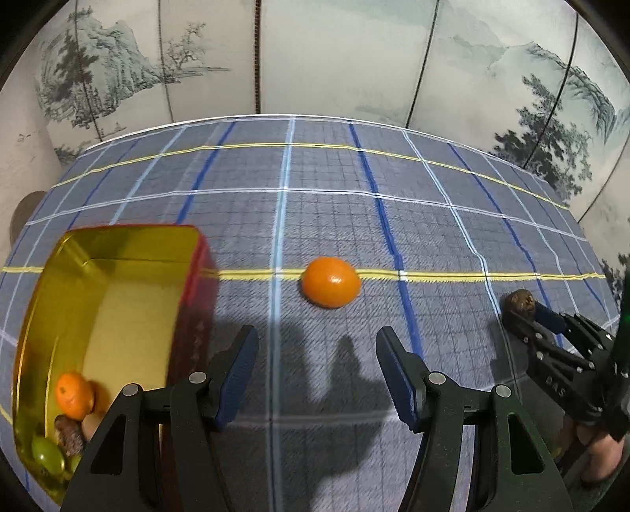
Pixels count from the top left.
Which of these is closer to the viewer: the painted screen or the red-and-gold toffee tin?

the red-and-gold toffee tin

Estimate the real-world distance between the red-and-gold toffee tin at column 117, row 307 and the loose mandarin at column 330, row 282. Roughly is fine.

180 millimetres

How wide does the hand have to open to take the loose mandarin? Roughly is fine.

41 millimetres

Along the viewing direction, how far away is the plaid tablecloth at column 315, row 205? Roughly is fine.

238 millimetres

